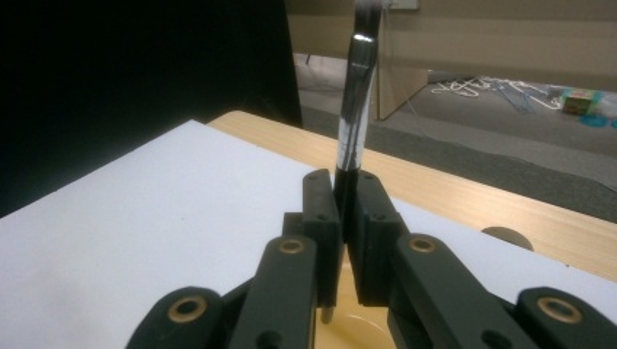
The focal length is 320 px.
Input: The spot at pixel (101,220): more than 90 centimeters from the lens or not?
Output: no
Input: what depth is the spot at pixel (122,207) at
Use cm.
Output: 42.1 centimeters
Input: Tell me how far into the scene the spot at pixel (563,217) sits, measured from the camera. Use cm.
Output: 32.9 centimeters
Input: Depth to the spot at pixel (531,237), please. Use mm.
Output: 315 millimeters
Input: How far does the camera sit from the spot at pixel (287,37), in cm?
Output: 128.8 centimeters
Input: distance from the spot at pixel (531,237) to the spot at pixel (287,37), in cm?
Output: 119.6 centimeters
